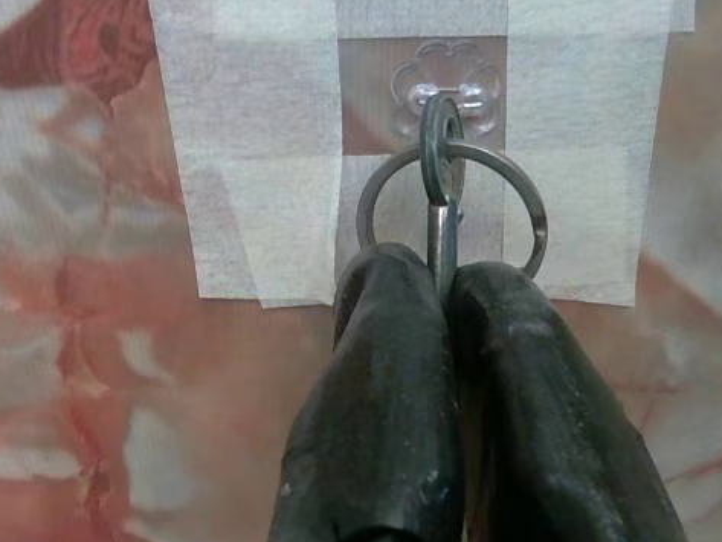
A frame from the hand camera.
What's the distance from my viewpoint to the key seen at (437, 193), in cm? 11.8 cm.
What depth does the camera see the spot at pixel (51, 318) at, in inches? 5.6 in.
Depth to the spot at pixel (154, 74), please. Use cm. 12.0 cm.
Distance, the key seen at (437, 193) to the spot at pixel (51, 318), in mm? 92 mm.
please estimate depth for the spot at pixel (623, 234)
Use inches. 5.6 in.
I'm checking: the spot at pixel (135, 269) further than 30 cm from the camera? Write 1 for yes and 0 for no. 0
